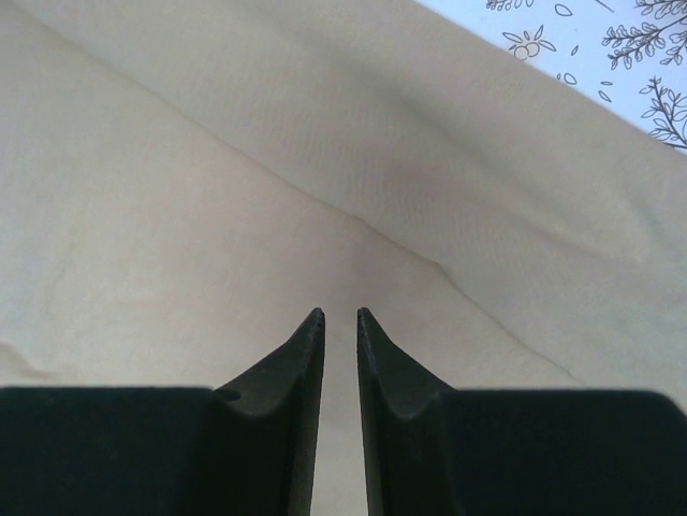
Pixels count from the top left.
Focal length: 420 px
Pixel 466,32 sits 6.2 in from the camera.
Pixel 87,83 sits 7.5 in from the camera.
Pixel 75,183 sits 8.0 in from the camera.
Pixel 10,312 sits 9.1 in from the camera.
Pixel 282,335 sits 8.0 in from the camera.
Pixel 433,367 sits 7.6 in from the camera.
